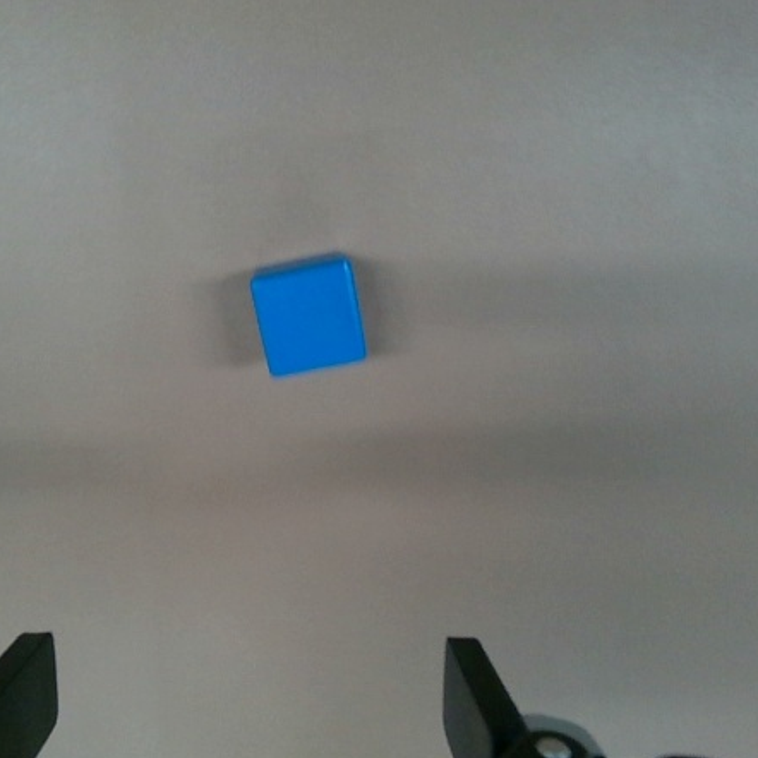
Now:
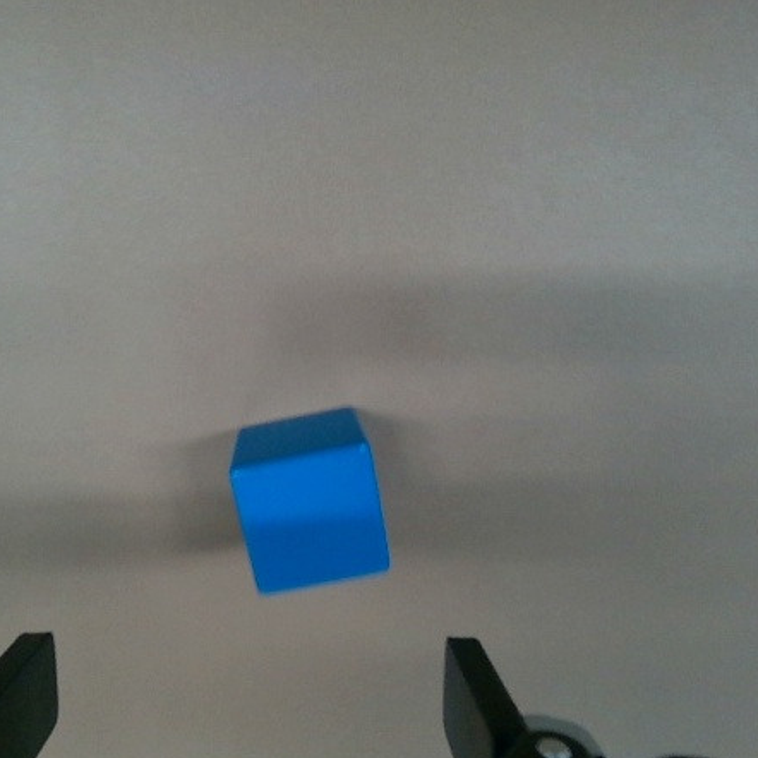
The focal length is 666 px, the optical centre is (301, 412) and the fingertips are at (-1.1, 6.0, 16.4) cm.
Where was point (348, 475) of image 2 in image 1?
[335, 286]
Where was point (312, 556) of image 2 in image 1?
[311, 347]
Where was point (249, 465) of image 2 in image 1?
[264, 278]
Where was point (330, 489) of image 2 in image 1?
[322, 296]
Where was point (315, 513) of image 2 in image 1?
[312, 314]
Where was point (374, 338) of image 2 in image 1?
[359, 196]
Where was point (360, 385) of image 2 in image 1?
[349, 233]
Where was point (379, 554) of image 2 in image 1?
[358, 346]
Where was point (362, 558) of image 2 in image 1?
[345, 348]
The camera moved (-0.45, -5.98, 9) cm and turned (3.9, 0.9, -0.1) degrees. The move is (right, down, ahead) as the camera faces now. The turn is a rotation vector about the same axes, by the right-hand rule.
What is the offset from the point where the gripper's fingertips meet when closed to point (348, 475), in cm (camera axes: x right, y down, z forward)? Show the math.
Same point in image 1: (335, 286)
Lens distortion: small
Corrected for the turn = (335, 286) rotated by (-3.9, -0.9, 0.1) degrees = (324, 333)
Disparity in y = 333 − 475 = -142 px
Pixels from centre = 333 − 412 = -79 px
Depth = (focal length × move down − pixels from centre × move ahead) ÷ disparity = (666 × (-5.98) − (-79) × 9) ÷ (-142) = (-3982.68 − (-711)) ÷ (-142) = -3271.68 ÷ (-142) = 23.0 cm
Right of the camera = (x − centre x) × depth ÷ focal length = (348 − 301) × 23.0 ÷ 666 = 1.6 cm
Down from the camera = (y − centre y) × depth ÷ focal length = (475 − 412) × 23.0 ÷ 666 = 2.2 cm
Offset = (right, down, depth) − fingertips = (1.6, 2.2, 23.0) − (-1.1, 6.0, 16.4) = (2.7, -3.8, 6.6) cm
Between the fingers? no
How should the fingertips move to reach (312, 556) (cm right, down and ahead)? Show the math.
Same point in image 1: (311, 347)
Lens distortion: small
Corrected for the turn = (311, 347) rotated by (-3.9, -0.9, 0.1) degrees = (301, 393)
Disparity in y = 393 − 556 = -163 px
Pixels from centre = 393 − 412 = -19 px
Depth = (focal length × move down − pixels from centre × move ahead) ÷ disparity = (666 × (-5.98) − (-19) × 9) ÷ (-163) = (-3982.68 − (-171)) ÷ (-163) = -3811.68 ÷ (-163) = 23.4 cm
Right of the camera = (x − centre x) × depth ÷ focal length = (312 − 301) × 23.4 ÷ 666 = 0.4 cm
Down from the camera = (y − centre y) × depth ÷ focal length = (556 − 412) × 23.4 ÷ 666 = 5.1 cm
Offset = (right, down, depth) − fingertips = (0.4, 5.1, 23.4) − (-1.1, 6.0, 16.4) = (1.5, -0.9, 7.0) cm
Between the fingers? no
